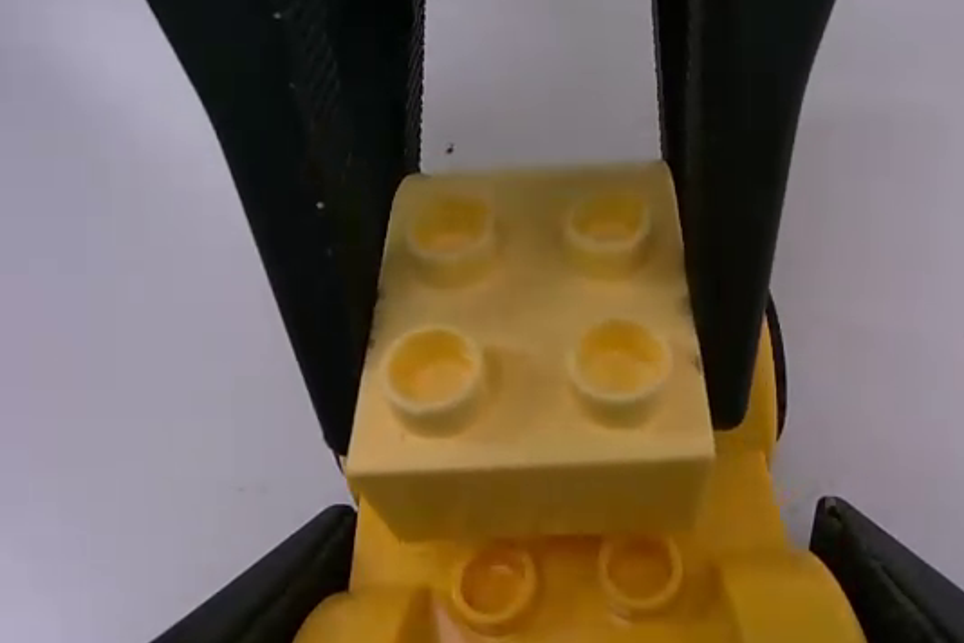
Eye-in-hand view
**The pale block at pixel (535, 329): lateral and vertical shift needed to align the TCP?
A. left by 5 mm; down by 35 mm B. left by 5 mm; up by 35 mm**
B. left by 5 mm; up by 35 mm

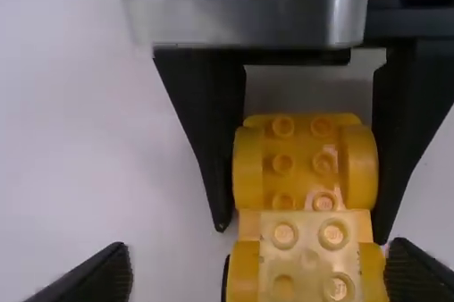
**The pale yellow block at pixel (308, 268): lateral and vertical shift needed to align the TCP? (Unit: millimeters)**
right by 16 mm; down by 14 mm

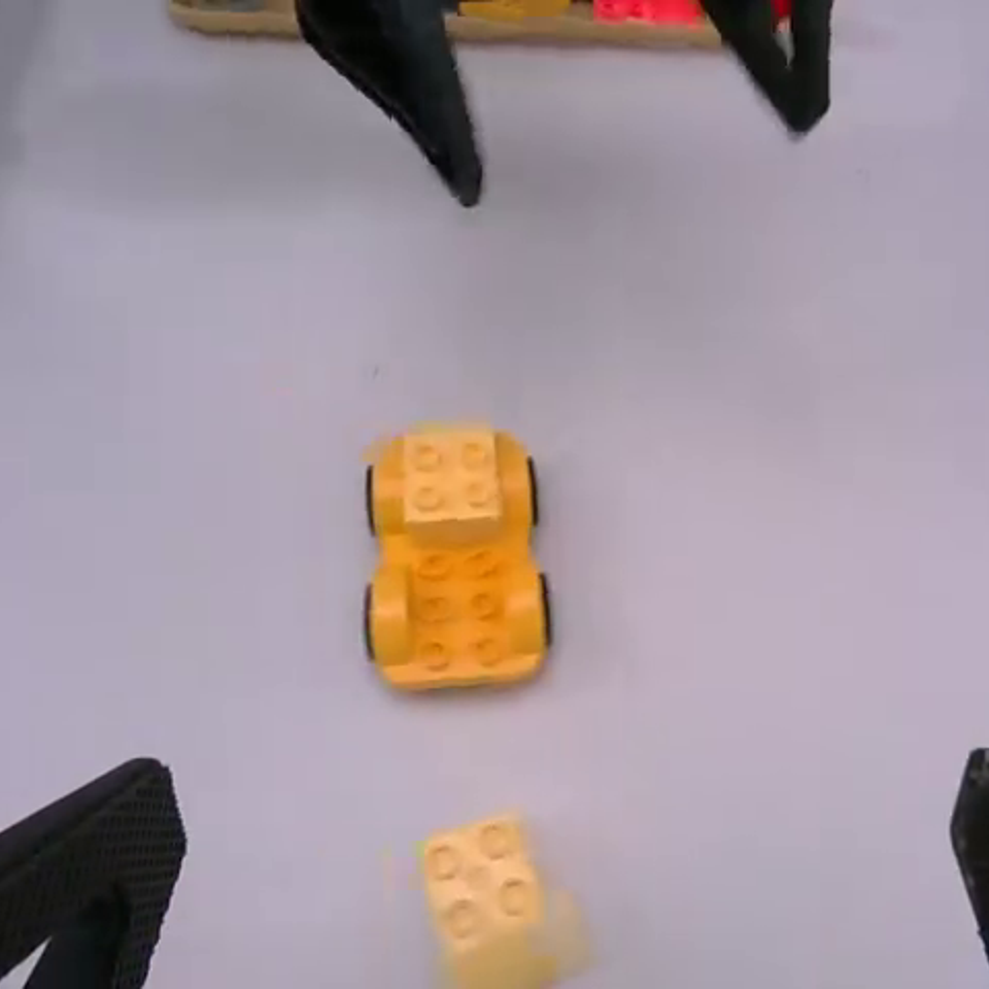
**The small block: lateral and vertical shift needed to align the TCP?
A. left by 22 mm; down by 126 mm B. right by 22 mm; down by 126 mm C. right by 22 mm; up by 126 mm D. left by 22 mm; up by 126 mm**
A. left by 22 mm; down by 126 mm

